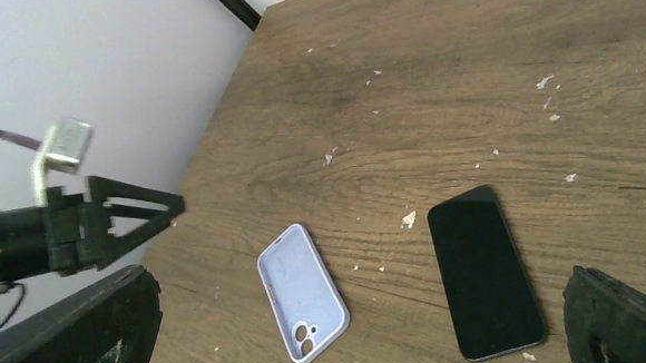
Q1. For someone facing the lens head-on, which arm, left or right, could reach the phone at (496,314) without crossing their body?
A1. left

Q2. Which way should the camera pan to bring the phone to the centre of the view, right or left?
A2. right

